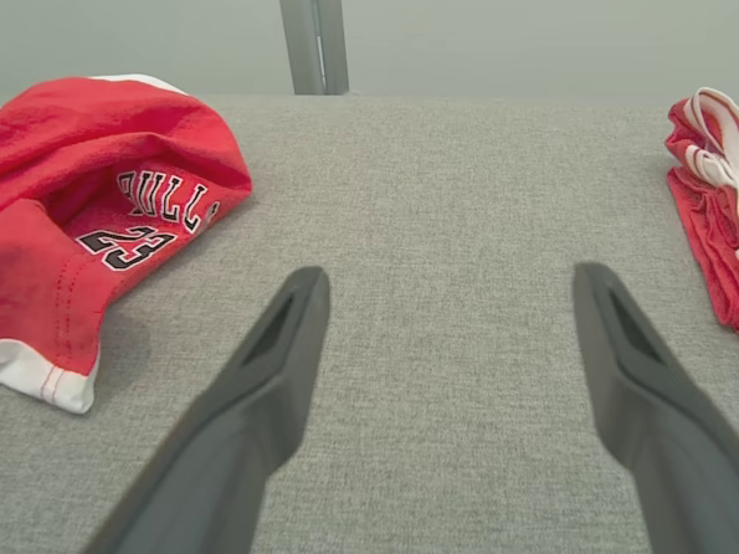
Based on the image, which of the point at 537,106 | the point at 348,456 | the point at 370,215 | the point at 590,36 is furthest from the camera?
the point at 590,36

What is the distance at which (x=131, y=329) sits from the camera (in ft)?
0.855

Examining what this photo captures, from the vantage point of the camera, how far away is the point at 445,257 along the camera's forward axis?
0.283 m

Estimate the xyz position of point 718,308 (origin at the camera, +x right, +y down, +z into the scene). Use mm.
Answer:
(145, 14, 244)

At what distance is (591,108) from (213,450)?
0.426 meters

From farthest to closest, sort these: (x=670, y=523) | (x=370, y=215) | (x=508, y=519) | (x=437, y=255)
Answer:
(x=370, y=215), (x=437, y=255), (x=508, y=519), (x=670, y=523)

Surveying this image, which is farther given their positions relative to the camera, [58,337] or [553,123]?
[553,123]

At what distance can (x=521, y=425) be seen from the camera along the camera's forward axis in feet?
0.703

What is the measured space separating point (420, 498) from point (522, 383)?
58 mm

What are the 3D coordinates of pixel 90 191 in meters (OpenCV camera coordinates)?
(-0.135, -0.042, 0.307)

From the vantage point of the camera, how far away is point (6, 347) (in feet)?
0.789

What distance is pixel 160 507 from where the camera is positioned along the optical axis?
6.8 centimetres

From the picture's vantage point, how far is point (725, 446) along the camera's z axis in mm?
67

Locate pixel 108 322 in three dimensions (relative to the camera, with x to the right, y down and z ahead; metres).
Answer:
(-0.107, 0.018, 0.264)

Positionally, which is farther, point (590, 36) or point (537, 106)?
point (590, 36)

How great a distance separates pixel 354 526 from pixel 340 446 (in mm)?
28

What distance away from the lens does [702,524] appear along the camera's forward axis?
6.2cm

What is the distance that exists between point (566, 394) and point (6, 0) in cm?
85.2

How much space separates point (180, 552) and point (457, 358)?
0.596 ft

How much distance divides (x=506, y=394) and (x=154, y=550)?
176 millimetres

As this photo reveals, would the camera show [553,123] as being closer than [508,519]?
No

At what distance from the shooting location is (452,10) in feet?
2.329

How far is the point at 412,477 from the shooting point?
204 mm
